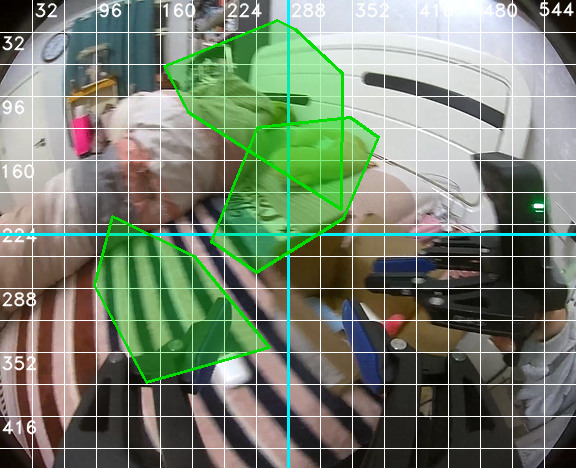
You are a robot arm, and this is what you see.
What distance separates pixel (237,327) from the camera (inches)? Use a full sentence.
The depth at pixel (237,327) is 13.5 inches.

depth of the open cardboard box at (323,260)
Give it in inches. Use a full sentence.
As far as I can tell, the open cardboard box at (323,260) is 12.4 inches from the camera.

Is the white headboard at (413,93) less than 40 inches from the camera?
Yes

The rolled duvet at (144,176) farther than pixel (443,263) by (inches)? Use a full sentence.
The distance from the camera to the rolled duvet at (144,176) exceeds that to pixel (443,263) by 11.4 inches.

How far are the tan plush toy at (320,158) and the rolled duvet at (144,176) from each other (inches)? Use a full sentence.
From the tan plush toy at (320,158) to the rolled duvet at (144,176) it is 17.9 inches.

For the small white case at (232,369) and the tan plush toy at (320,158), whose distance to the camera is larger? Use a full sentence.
Of the small white case at (232,369) and the tan plush toy at (320,158), the one with the larger depth is the tan plush toy.

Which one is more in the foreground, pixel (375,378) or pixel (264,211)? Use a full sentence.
In the comparison between pixel (375,378) and pixel (264,211), the closer to the camera is pixel (375,378).

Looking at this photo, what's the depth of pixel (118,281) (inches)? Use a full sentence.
Seen from the camera, pixel (118,281) lies at a depth of 15.6 inches.

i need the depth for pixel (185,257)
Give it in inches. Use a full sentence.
The estimated depth of pixel (185,257) from the camera is 18.4 inches.

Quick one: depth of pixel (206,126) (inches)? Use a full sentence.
Pixel (206,126) lies at roughly 18.6 inches from the camera.

